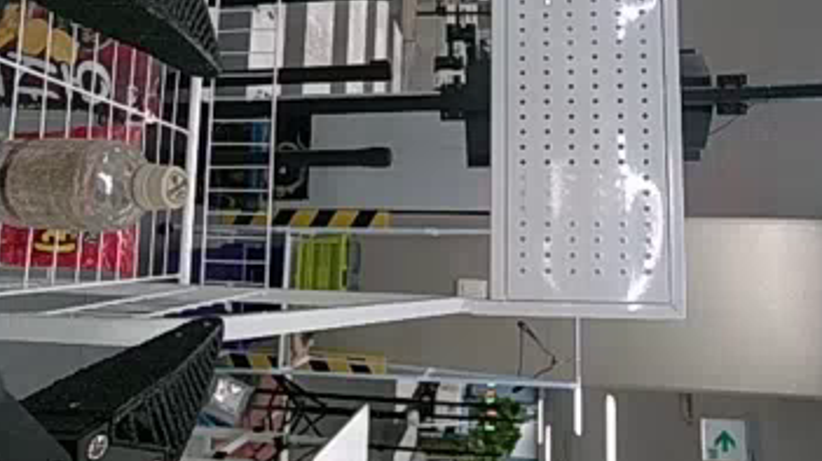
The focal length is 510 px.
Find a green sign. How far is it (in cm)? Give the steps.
Pixel: (724, 441)
Edges: (701, 442), (745, 442)
Size in the image = 745 - 701 = 44 px
Physical size: about 22.5 cm
Distance = focal length * physical size / size in the image = 510 * 22.5 / 44 = 260.8 cm
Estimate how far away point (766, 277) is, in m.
2.00
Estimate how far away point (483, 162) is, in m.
1.61
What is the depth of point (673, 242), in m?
0.50
